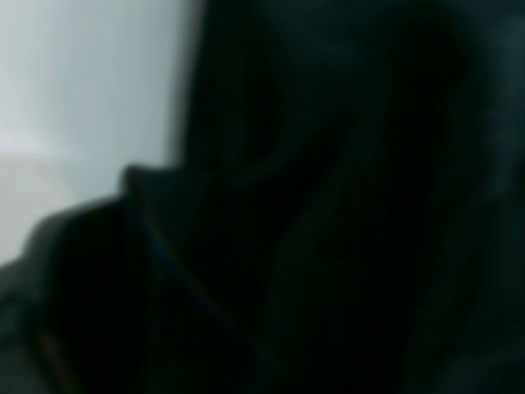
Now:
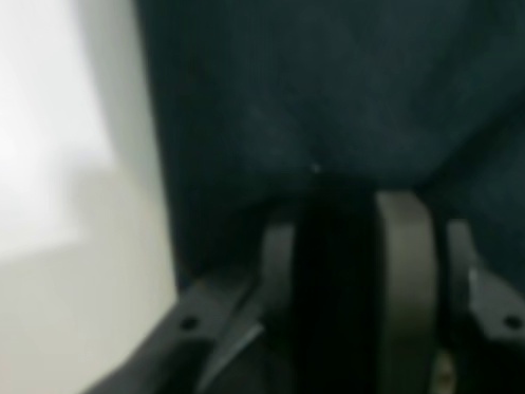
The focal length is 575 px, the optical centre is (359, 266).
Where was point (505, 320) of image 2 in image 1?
on the gripper
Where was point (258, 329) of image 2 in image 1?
on the gripper
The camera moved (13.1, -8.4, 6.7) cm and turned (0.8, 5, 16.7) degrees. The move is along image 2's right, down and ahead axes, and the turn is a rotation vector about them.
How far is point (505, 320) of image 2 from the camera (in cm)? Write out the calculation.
Match in image 1: it moves with the camera, so can't triangulate
Estimated depth ~ 8.7 cm
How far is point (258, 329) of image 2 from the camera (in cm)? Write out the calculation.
Match in image 1: it moves with the camera, so can't triangulate
Estimated depth ~ 8.8 cm
